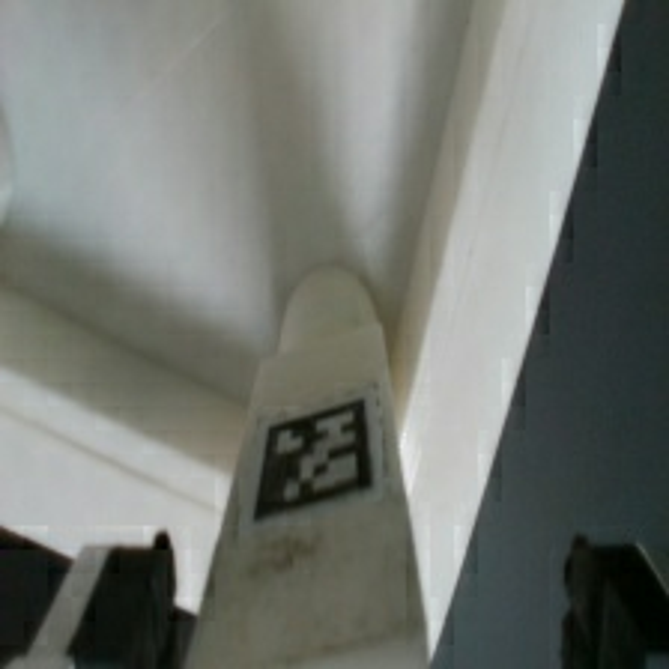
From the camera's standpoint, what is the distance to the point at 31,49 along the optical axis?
132mm

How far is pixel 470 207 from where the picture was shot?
0.390 ft

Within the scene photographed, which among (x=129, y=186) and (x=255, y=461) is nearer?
(x=255, y=461)

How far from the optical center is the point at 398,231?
0.480ft

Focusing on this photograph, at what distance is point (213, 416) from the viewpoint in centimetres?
14.5

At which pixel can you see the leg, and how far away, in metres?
[315,449], 0.086 metres

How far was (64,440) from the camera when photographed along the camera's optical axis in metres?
0.13

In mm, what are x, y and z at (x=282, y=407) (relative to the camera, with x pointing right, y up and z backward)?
(-12, -9, -99)

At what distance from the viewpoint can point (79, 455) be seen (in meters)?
0.13

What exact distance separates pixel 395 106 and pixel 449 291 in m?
0.04

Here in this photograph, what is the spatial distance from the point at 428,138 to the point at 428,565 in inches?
2.81

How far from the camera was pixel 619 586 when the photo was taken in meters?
0.07

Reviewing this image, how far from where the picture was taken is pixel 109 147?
0.14 m

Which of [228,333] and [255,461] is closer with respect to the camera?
[255,461]

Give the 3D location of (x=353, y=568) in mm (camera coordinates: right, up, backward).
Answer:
(2, -19, -65)

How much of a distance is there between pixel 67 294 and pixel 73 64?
39mm

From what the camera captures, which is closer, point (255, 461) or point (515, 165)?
point (255, 461)
